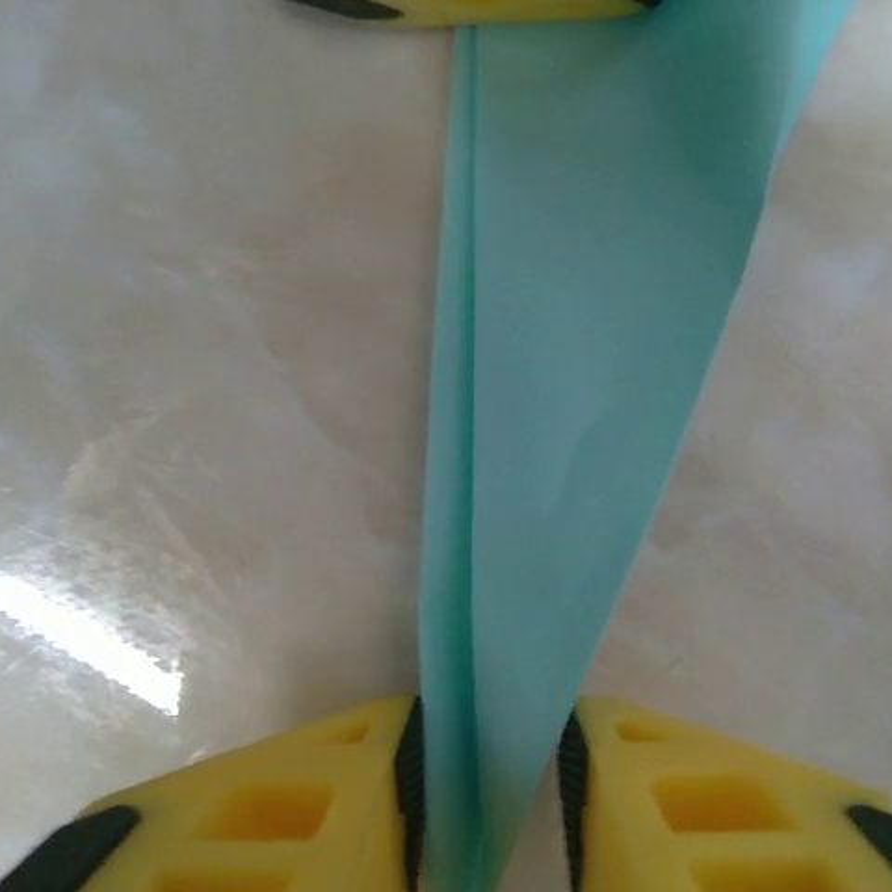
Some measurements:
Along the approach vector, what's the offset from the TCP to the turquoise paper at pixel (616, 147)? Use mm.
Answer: 37
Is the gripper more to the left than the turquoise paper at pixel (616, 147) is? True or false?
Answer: true
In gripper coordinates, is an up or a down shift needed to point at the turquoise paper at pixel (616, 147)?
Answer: up
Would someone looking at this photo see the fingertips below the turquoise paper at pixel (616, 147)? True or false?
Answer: true
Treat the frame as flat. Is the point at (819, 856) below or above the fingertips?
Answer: below
